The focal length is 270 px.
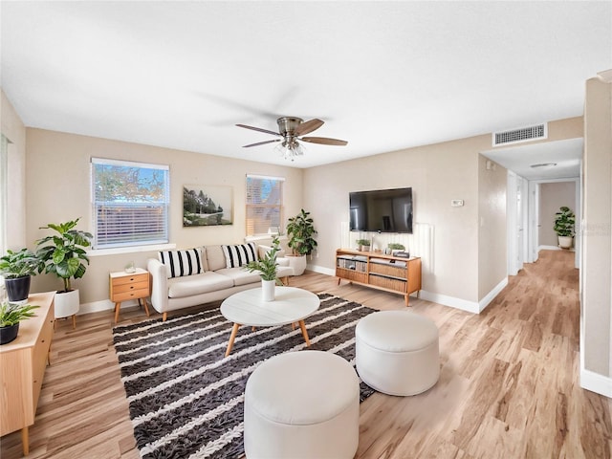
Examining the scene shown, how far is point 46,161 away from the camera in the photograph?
3502 mm

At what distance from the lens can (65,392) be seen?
2.14 m

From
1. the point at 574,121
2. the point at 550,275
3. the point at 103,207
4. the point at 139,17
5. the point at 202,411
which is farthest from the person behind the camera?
the point at 550,275

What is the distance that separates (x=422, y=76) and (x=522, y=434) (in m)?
2.57

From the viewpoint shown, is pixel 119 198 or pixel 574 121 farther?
pixel 119 198

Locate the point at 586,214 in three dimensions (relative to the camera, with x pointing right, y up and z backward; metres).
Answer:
(2.22, 0.12, -2.16)

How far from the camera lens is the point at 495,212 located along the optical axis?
445 centimetres

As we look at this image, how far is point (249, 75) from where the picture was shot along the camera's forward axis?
212cm

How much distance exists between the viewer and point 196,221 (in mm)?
4762

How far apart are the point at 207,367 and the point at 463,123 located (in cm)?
379

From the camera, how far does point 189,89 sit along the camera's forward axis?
238cm

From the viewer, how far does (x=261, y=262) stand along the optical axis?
10.2ft

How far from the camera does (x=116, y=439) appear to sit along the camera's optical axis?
67.3 inches

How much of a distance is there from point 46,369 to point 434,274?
4.72m

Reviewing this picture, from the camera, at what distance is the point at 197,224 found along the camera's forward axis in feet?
15.7

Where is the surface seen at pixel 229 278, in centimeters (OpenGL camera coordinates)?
(-113, -73, -406)

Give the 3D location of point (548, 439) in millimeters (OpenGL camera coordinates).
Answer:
(1498, -1297, -1691)

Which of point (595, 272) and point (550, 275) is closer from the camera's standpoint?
point (595, 272)

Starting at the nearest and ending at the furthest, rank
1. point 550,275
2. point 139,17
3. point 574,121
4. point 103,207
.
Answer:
point 139,17, point 574,121, point 103,207, point 550,275

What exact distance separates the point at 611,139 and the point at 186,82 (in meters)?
3.33

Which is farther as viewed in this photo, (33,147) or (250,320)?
(33,147)

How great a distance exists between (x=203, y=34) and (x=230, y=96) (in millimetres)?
852

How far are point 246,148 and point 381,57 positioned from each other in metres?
3.00
